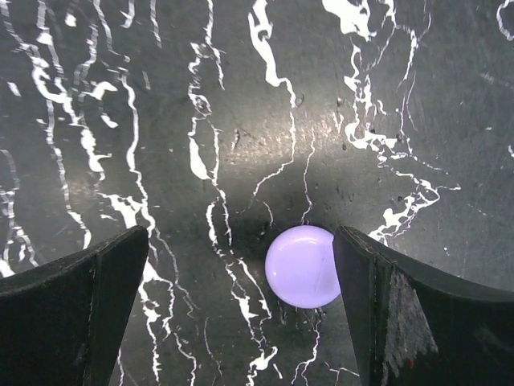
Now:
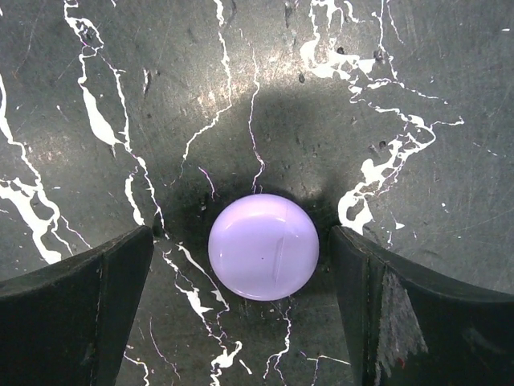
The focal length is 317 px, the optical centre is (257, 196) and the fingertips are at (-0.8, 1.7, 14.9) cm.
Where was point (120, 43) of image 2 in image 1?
[222, 112]
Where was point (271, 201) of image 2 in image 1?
[315, 231]
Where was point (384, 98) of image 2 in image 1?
[402, 166]
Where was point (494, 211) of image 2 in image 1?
[485, 257]
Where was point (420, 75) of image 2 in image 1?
[428, 153]
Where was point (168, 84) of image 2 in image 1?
[250, 142]
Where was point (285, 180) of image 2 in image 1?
[326, 218]
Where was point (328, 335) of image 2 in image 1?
[349, 349]
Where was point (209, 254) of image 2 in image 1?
[265, 266]
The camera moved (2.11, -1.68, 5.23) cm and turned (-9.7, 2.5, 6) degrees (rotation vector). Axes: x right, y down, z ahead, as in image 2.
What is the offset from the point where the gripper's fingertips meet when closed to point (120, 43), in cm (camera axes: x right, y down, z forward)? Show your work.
In image 1: (222, 112)
Lens distortion: small
Corrected for the turn = (222, 112) rotated by (9.7, -2.5, -6) degrees = (193, 56)
Disparity in x = 193 - 120 = 73 px
Pixels from centre = 193 - 257 = -64 px
Depth = (focal length × move right - pixels from centre × move ahead) / disparity = (317 × 2.11 - (-64) × 5.23) / 73 = (668.87 - (-334.72)) / 73 = 1003.59 / 73 = 13.7 cm
Right of the camera = (x - centre x) × depth / focal length = (120 - 257) × 13.7 / 317 = -5.9 cm
Down from the camera = (y - centre y) × depth / focal length = (43 - 196) × 13.7 / 317 = -6.6 cm
Offset = (right, down, depth) - fingertips = (-5.9, -6.6, 13.7) - (-0.8, 1.7, 14.9) = (-5.1, -8.3, -1.2) cm
Between the fingers? no
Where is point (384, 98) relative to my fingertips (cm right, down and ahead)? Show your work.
In image 1: (402, 166)
Lens distortion: small
Corrected for the turn = (402, 166) rotated by (9.7, -2.5, -6) degrees = (383, 97)
Disparity in x = 383 - 384 = -1 px, too small to triangulate
Estimated depth ≈ 13.6 cm
Right of the camera = (x - centre x) × depth / focal length = (384 - 257) × 13.6 / 317 = 5.4 cm
Down from the camera = (y - centre y) × depth / focal length = (98 - 196) × 13.6 / 317 = -4.2 cm
Offset = (right, down, depth) - fingertips = (5.4, -4.2, 13.6) - (-0.8, 1.7, 14.9) = (6.2, -5.9, -1.3) cm
Between the fingers? no
